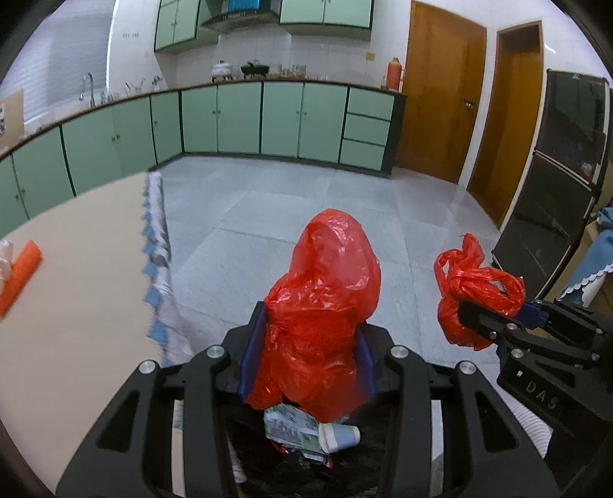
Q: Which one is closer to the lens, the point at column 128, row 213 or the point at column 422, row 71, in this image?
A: The point at column 128, row 213
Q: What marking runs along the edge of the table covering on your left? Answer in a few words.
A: Blue and white patterned border
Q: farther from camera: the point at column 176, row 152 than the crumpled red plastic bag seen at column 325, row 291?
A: Yes
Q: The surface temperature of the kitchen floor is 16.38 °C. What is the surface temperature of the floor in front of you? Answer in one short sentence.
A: The floor's surface temperature is 16.38 °C.
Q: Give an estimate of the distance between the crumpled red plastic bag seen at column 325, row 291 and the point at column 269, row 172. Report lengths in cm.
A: 185 centimeters
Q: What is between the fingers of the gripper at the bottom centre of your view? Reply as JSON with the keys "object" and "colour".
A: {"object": "crumpled plastic bag", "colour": "red"}
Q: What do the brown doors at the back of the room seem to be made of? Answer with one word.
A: Wood
